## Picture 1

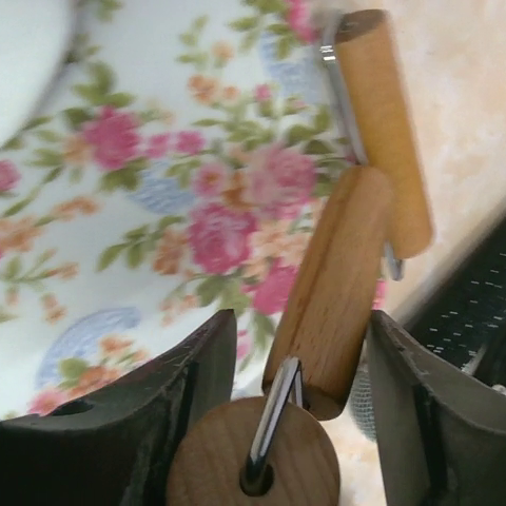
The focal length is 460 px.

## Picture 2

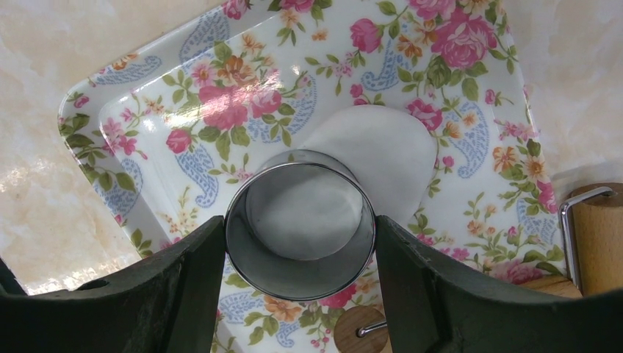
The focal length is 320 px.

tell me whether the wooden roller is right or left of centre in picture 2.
right
